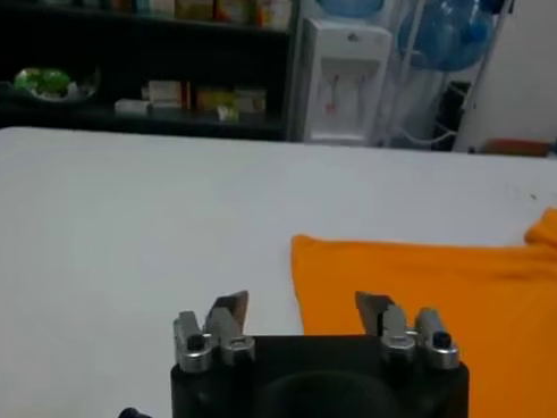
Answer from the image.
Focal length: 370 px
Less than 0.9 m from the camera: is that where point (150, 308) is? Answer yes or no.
Yes
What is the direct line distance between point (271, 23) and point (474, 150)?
Roughly 1.388 m
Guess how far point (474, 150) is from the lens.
Roughly 2.110 m
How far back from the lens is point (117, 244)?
Roughly 0.415 m
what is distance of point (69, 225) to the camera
Roughly 0.437 m
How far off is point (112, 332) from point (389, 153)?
Roughly 0.528 m
